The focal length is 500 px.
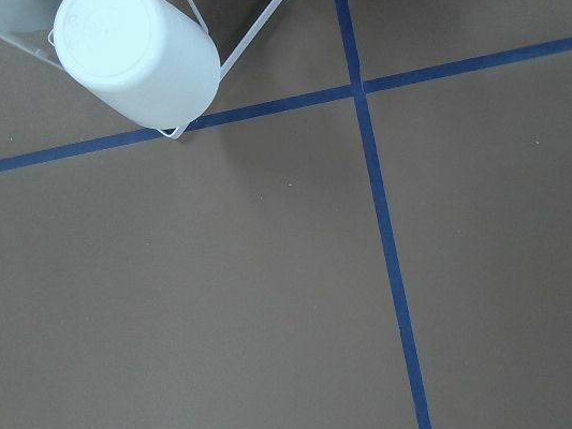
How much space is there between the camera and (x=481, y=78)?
384mm

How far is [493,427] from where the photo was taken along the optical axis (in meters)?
0.39

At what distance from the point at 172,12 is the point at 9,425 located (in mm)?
381

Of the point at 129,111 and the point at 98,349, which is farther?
the point at 98,349

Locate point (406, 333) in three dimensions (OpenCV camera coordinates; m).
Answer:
(0.096, 0.095, 0.397)

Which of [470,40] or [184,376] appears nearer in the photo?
[470,40]

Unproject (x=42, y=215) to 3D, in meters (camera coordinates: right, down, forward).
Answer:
(-0.206, 0.000, 0.429)

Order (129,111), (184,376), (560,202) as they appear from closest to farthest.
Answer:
(129,111)
(560,202)
(184,376)

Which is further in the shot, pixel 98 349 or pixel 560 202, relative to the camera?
pixel 98 349

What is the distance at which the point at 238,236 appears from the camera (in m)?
0.41

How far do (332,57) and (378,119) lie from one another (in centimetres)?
6.2

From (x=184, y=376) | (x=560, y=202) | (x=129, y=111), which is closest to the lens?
(x=129, y=111)

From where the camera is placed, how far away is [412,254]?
1.296ft

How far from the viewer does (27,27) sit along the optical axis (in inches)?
12.59

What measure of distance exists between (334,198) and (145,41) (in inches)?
7.92

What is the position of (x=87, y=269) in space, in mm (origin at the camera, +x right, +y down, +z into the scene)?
(-167, 46, 426)

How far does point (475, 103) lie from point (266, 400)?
292mm

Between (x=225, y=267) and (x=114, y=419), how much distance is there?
0.531 feet

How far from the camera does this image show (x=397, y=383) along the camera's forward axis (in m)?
0.40

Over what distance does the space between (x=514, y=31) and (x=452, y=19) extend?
0.159 feet

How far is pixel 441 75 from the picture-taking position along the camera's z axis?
0.39m

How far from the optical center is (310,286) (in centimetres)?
40.5

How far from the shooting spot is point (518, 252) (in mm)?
386
